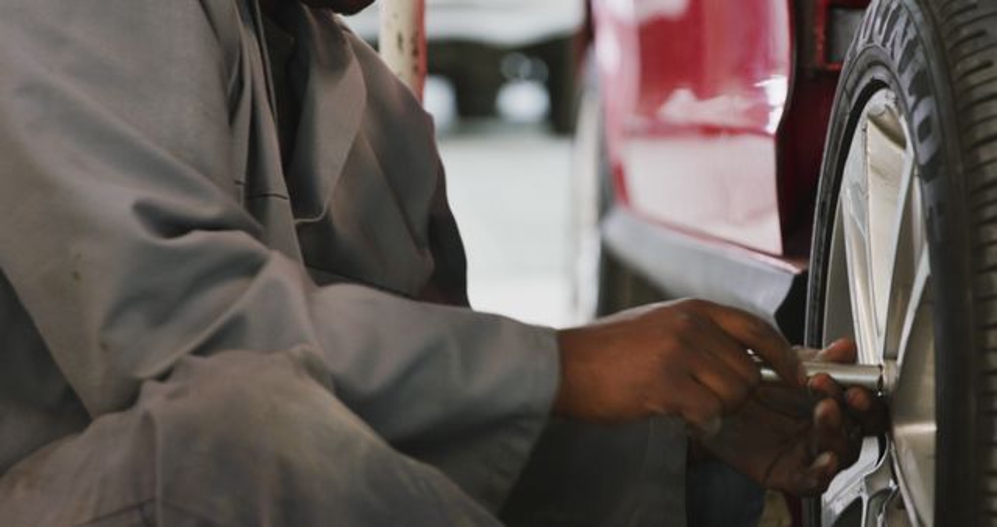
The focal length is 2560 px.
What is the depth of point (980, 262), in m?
1.738
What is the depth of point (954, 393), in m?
1.747
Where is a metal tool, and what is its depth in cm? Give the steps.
Pixel: (838, 374)
Edge pixels: (762, 370), (887, 376)
Size in the image = √((887 - 762)² + (376 - 370)²) = 125 px
Physical size ≈ 9.5 cm
Distance = focal length · physical size / size in the image = 2560 · 9.5 / 125 = 194.6 cm
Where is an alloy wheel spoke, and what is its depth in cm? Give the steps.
Pixel: (857, 244)
Edge pixels: (857, 131), (863, 362)
Size in the image = √((863 - 857)² + (362 - 131)²) = 231 px
Physical size ≈ 18.9 cm
Distance = focal length · physical size / size in the image = 2560 · 18.9 / 231 = 209.5 cm
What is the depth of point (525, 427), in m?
1.807
